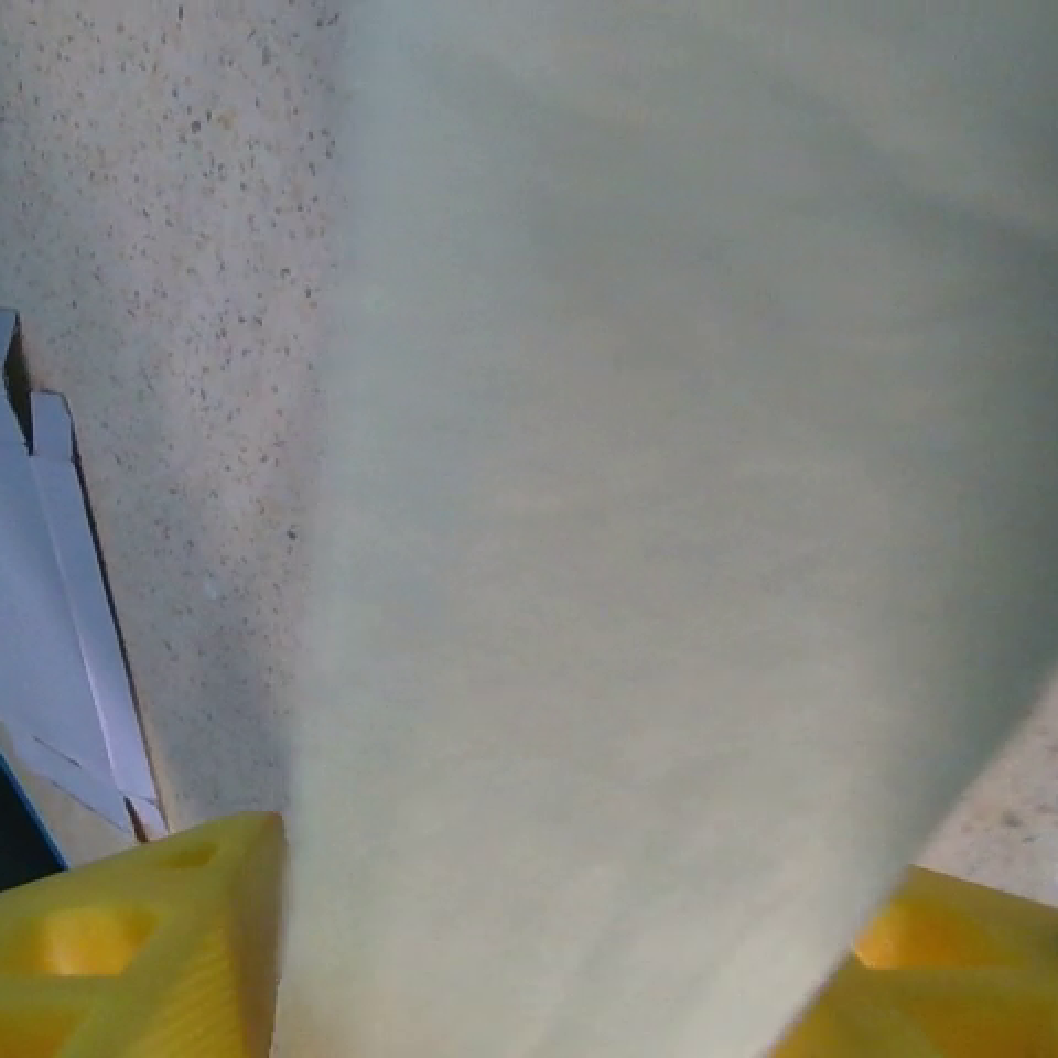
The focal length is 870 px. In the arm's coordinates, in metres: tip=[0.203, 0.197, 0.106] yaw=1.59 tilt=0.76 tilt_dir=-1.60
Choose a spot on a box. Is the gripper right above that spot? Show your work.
Box: pixel (710, 486)
Where the gripper would land: (831, 579)
Error right in the image ≈ -0.026 m
Error up in the image ≈ 0.010 m
Image right, in the arm's axes = (cos(yaw), sin(yaw)) = (cos(1.59), sin(1.59)) = (-0.019, 1.000)
Image up, in the arm's axes = (-sin(yaw), cos(yaw)) = (-1.000, -0.019)
Move = error right × image right + error up × image up = -0.026 × (-0.019, 1.000) + 0.010 × (-1.000, -0.019) = (-0.010, -0.026) m
New position = tip + move = (0.203, 0.197) + (-0.010, -0.026) = (0.193, 0.171) m
Distance to move = √((-0.010)² + (-0.026)²) = 0.028 m
Lined up (within 0.02 m)? 0.028 ≥ 0.02, so no
